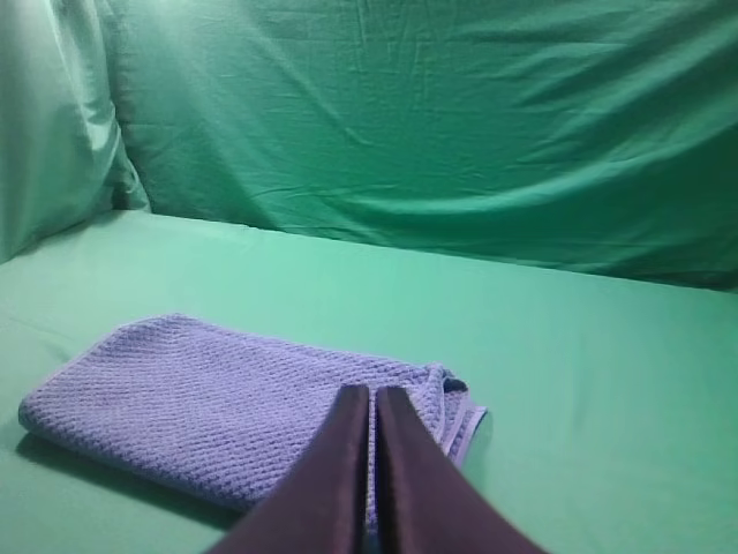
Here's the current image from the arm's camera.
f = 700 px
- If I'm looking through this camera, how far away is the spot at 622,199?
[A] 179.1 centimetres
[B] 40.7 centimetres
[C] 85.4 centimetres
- C
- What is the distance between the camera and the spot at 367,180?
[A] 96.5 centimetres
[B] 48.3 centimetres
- A
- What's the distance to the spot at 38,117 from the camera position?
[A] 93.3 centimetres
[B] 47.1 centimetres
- A
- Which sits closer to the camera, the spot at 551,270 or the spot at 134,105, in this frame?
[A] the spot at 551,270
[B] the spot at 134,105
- A
